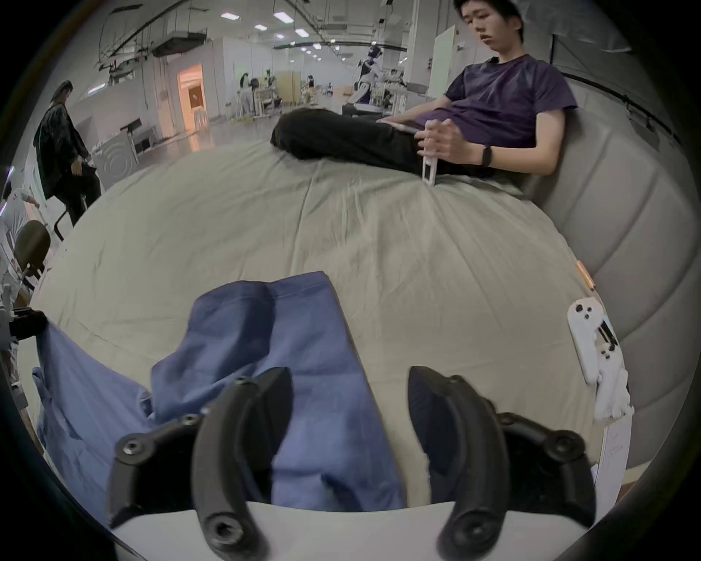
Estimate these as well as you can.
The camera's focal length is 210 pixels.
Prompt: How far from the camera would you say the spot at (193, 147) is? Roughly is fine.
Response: 269 cm from the camera.

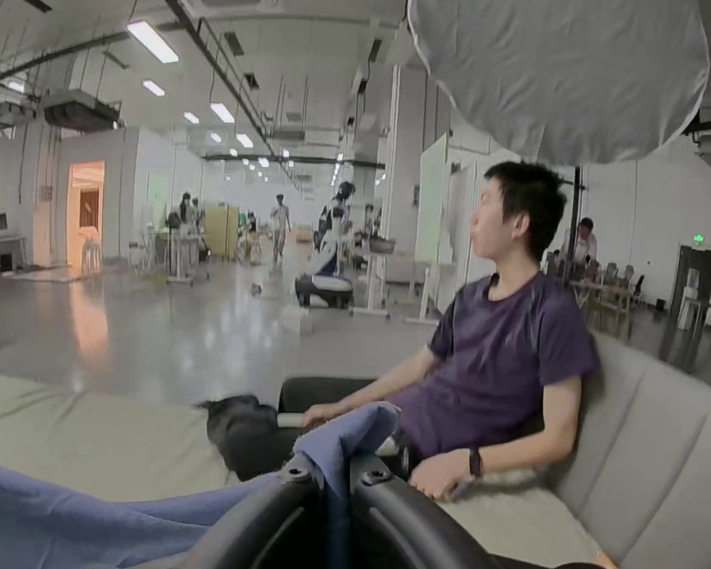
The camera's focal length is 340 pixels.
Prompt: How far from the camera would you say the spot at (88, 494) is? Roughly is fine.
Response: 44 cm from the camera.

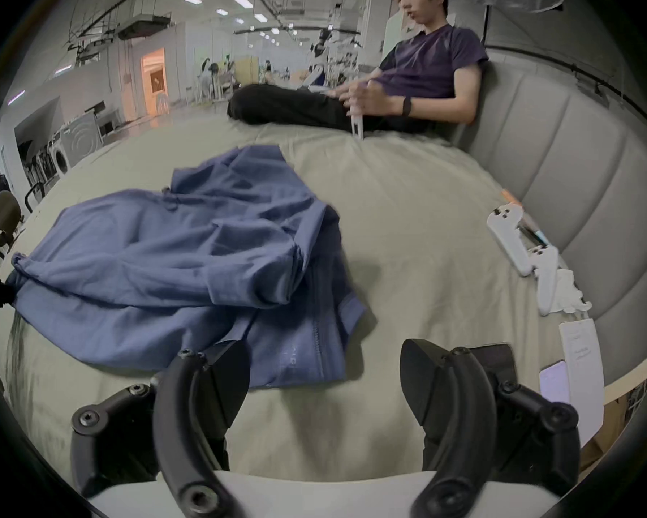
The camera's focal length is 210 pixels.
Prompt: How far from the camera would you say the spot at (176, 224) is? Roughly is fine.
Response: 21 cm from the camera.

